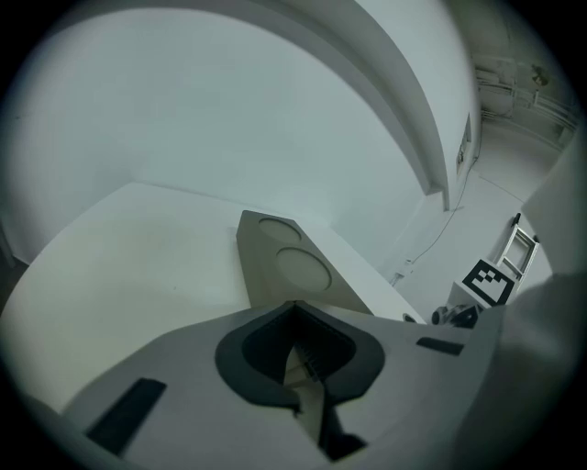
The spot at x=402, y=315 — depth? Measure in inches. About 11.0 inches
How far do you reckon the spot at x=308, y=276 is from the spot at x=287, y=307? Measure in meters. About 0.081 meters
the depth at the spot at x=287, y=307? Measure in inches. About 3.7 inches
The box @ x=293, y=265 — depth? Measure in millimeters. About 179 millimeters
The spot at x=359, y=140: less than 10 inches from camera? No
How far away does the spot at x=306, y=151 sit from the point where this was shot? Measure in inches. About 17.1 inches
